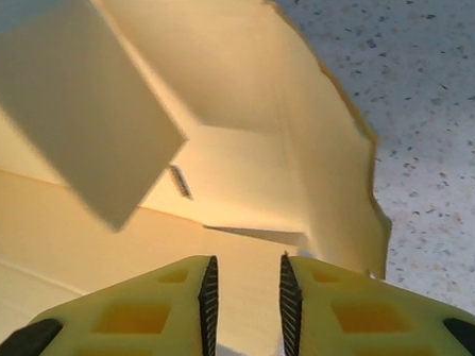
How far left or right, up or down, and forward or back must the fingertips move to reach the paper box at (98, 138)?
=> Left by 1.3 inches, up by 1.1 inches, forward by 0.5 inches
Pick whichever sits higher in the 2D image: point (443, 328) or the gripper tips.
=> The gripper tips
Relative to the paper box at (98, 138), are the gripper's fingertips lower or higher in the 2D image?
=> Lower
